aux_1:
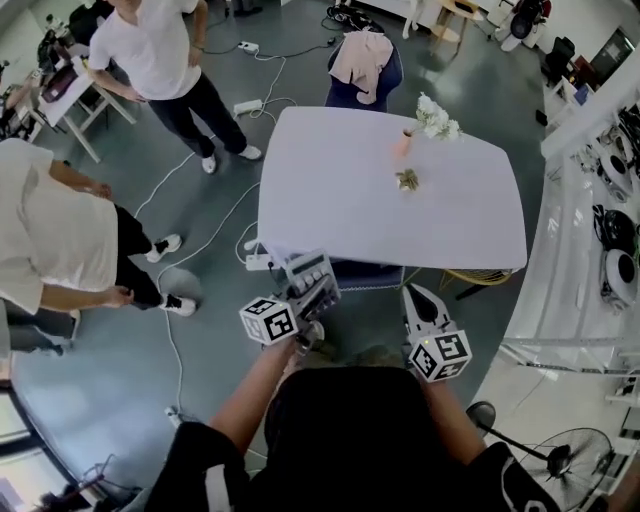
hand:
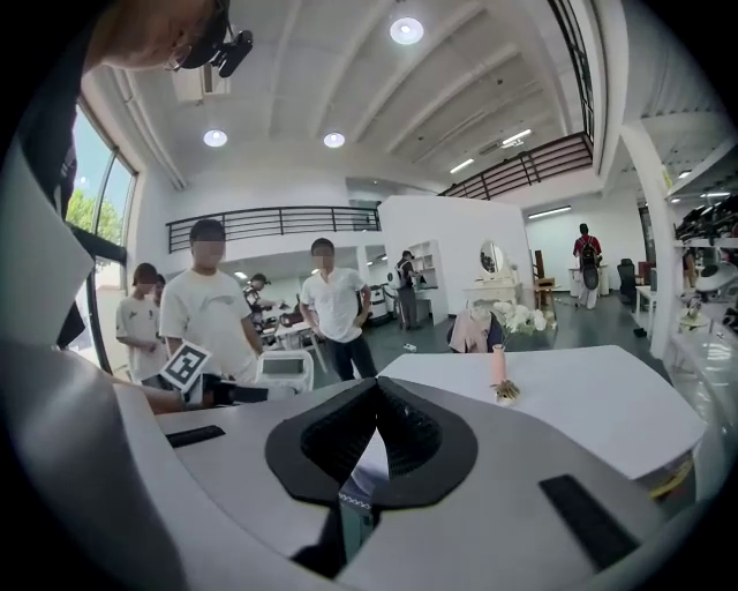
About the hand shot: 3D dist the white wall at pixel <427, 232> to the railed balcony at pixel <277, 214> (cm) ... 389
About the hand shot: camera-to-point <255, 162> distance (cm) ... 368
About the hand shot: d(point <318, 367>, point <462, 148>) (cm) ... 847
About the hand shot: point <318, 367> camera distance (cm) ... 267
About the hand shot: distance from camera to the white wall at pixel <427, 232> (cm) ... 394
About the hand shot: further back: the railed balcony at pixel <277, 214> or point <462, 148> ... point <462, 148>
